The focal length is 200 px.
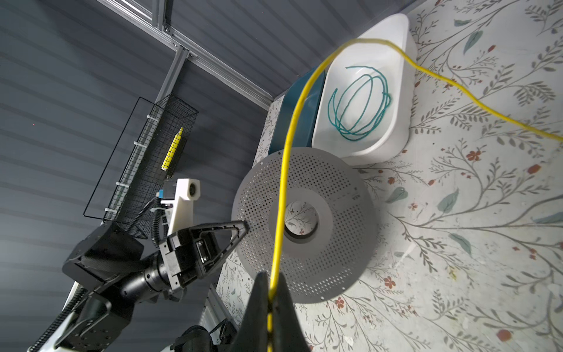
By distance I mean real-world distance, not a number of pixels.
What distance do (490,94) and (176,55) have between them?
80.5 cm

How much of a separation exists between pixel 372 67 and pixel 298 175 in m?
0.29

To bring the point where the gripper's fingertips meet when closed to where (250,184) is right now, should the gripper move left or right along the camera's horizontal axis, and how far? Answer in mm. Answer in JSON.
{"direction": "left", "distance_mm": 28}

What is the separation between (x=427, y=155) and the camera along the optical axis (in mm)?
280

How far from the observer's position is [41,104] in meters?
0.53

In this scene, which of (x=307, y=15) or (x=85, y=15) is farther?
(x=85, y=15)

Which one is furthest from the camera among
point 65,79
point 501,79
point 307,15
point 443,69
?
point 65,79

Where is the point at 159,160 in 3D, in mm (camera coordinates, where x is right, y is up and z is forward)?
(-369, 36, 652)

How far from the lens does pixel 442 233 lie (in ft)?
0.78

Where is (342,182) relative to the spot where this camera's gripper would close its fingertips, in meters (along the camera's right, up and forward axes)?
(0.092, 0.038, 0.157)

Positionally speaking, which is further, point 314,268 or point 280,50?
point 280,50

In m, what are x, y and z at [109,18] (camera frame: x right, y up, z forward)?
(-0.501, 0.445, 0.610)

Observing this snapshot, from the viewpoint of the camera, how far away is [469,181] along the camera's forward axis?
233 millimetres

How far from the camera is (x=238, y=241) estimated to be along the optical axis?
272 mm

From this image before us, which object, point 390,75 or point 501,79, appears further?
point 390,75

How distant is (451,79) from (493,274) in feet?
0.80

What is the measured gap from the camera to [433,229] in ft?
0.81

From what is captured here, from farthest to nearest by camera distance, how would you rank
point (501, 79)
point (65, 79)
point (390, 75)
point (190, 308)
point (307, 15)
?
point (190, 308), point (65, 79), point (307, 15), point (390, 75), point (501, 79)

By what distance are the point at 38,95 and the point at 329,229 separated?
2.584 ft

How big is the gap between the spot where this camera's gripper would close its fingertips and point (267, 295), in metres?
0.02

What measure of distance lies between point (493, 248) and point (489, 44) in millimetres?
247

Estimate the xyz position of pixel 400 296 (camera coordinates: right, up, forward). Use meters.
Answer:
(0.165, -0.150, 0.252)

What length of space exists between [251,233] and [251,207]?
34 mm

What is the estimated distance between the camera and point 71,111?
0.55 meters

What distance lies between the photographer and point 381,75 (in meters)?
0.38

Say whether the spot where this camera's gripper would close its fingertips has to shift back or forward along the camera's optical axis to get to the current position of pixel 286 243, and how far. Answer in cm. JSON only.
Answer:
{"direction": "forward", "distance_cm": 17.5}

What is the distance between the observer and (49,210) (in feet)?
1.72
